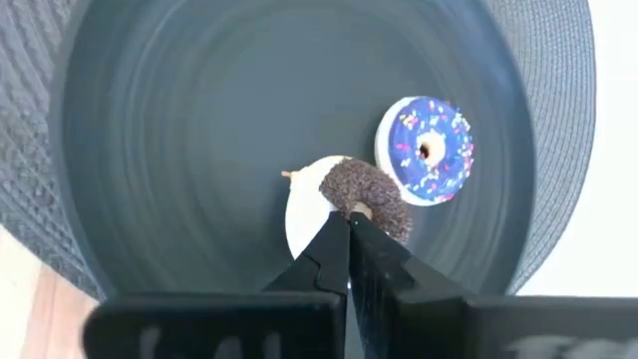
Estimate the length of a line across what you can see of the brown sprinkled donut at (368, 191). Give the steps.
True span ≈ 3.5 cm
Edges: (327, 174), (409, 216)
Span in pixels = √((409 - 327)² + (216 - 174)²) = 92 px
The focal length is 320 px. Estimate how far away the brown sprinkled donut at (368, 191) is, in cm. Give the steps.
Distance = focal length · true span / span in pixels = 320 · 3.5 / 92 = 12.2 cm
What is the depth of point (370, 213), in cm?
12.0
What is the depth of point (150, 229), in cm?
10.8
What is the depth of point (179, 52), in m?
0.120
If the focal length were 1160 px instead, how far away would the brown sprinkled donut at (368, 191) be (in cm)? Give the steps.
Distance = focal length · true span / span in pixels = 1160 · 3.5 / 92 = 44.1 cm
